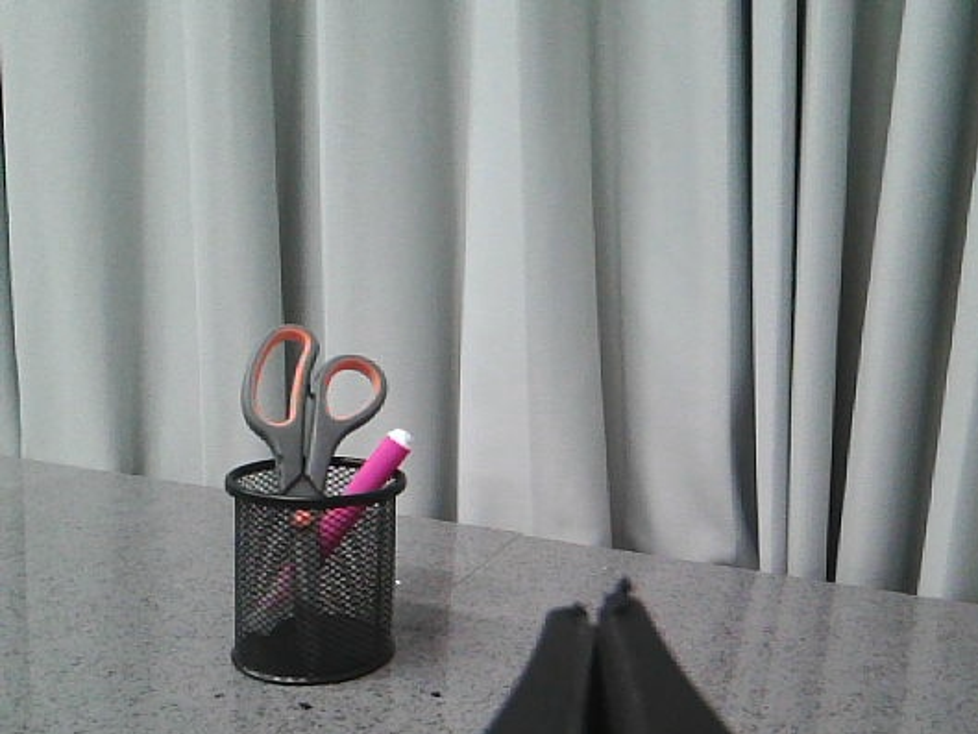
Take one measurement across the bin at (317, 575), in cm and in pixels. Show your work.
Actual size ≈ 9.3 cm
Edge pixels: (316, 500), (322, 683)
Size in the image = √((322 − 316)² + (683 − 500)²) = 183 px
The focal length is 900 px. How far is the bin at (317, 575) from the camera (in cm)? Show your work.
Depth = focal length × actual size / size in the image = 900 × 9.3 / 183 = 45.7 cm
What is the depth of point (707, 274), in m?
0.685
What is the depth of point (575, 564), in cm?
65.5
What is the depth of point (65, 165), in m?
0.765
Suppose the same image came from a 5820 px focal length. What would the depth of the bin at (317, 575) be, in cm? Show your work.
Depth = focal length × actual size / size in the image = 5820 × 9.3 / 183 = 295.8 cm
